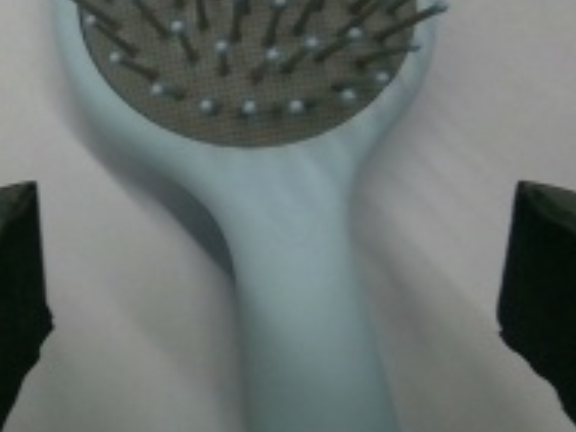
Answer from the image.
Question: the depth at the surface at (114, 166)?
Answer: About 0.144 m

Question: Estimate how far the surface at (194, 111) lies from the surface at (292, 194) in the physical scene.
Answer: About 0.026 m

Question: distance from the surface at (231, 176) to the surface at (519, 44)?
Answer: About 0.085 m

